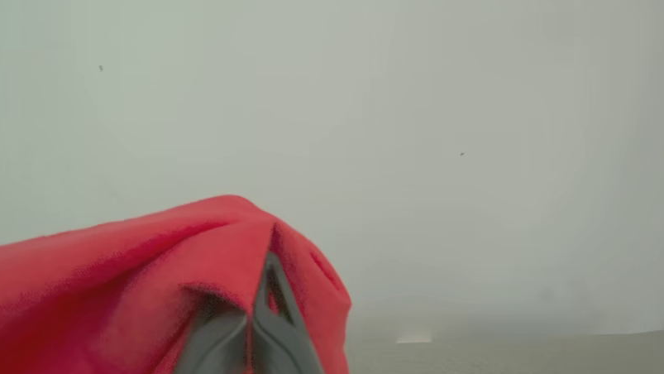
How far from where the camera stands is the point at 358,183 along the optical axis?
614mm

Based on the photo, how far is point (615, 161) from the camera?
0.764 metres

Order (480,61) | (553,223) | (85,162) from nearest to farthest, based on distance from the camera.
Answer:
(85,162)
(480,61)
(553,223)

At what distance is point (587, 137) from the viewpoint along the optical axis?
0.727 meters

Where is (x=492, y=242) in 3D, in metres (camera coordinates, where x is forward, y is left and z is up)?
(0.735, -0.269, -0.097)

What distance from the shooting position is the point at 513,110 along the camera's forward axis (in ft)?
2.181

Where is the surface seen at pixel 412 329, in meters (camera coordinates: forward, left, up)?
(0.740, -0.144, -0.258)

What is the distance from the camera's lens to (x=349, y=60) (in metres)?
0.556

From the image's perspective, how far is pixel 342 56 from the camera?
552 millimetres

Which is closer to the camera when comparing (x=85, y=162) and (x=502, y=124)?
(x=85, y=162)

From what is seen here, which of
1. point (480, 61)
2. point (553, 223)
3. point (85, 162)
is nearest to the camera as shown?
point (85, 162)

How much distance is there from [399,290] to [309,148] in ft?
0.992

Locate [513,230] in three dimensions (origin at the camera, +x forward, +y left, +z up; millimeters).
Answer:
(742, -303, -76)

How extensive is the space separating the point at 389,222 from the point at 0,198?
54.7cm

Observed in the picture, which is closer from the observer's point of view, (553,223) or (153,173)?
(153,173)

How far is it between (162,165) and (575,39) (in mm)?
611

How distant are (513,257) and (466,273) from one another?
9.1 cm

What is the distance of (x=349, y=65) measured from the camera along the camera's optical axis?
0.558 meters

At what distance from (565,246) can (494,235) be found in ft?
0.526

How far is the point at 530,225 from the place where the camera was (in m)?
0.751

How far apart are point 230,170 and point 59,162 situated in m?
0.217

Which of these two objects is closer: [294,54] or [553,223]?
[294,54]

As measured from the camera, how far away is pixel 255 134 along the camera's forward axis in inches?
21.26
